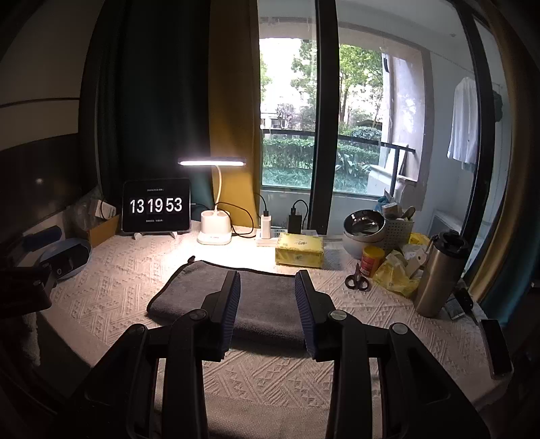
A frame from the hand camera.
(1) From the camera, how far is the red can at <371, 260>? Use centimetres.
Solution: 44.5cm
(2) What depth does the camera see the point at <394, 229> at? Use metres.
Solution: 0.510m
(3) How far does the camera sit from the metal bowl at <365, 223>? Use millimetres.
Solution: 543mm
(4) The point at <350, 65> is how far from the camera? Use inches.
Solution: 67.5in
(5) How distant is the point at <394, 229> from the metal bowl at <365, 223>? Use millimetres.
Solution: 93mm
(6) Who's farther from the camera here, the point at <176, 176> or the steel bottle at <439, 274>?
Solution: the point at <176, 176>
